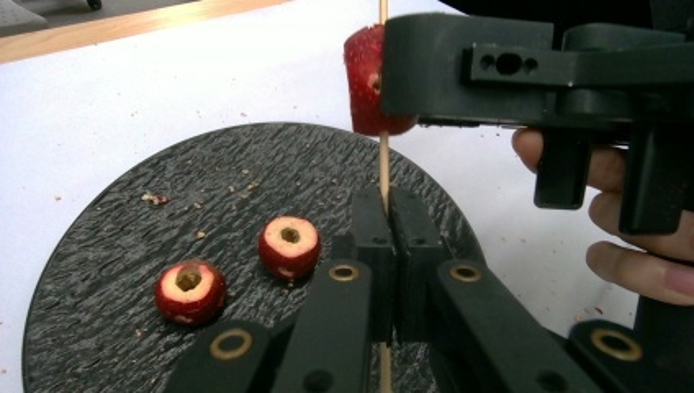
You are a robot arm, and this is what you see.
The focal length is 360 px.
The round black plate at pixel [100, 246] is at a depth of 172 millimeters.
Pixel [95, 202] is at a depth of 183 millimeters.
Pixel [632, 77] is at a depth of 80 millimeters.
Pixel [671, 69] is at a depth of 76 millimeters.
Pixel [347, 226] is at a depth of 207 millimeters.
